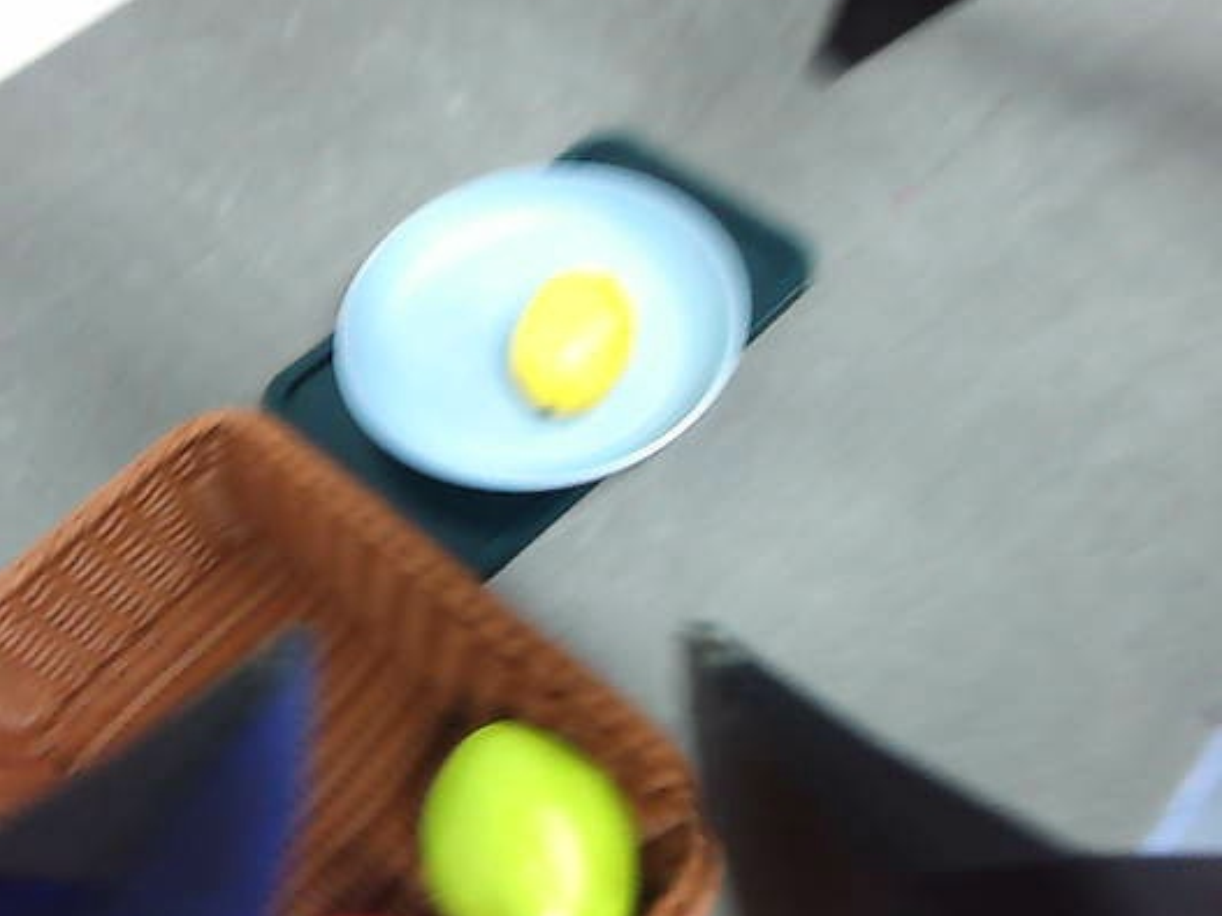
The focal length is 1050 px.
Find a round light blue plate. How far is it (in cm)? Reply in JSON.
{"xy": [437, 300], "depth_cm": 56.5}
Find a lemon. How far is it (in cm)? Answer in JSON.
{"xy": [576, 330], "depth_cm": 48.9}
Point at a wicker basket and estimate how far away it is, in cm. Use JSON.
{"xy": [230, 536], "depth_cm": 49.7}
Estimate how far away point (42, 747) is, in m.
0.45
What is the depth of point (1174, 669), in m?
0.41
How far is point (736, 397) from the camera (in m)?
0.51
